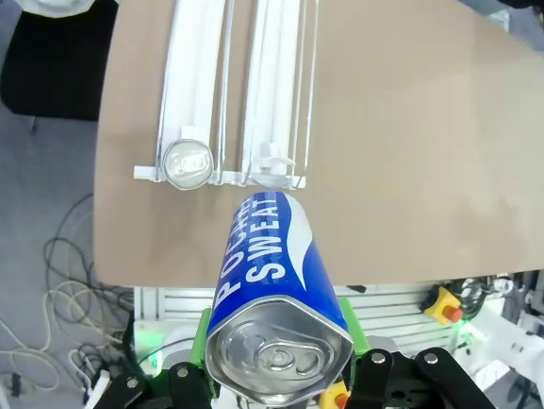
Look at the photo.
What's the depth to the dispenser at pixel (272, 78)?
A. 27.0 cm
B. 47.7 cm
B.
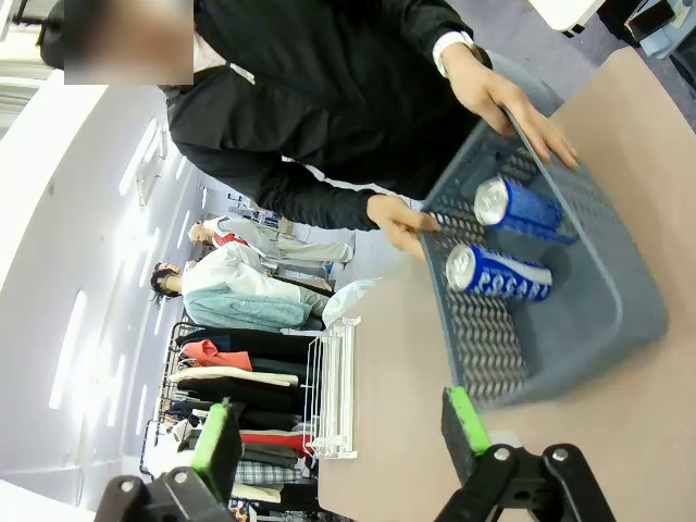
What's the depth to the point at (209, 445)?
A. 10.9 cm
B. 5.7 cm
A.
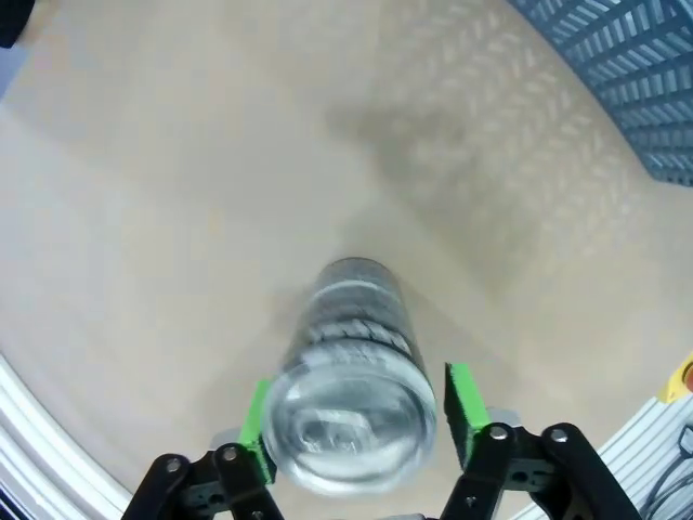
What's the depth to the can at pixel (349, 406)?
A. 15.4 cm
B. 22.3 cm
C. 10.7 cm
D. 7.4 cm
C.
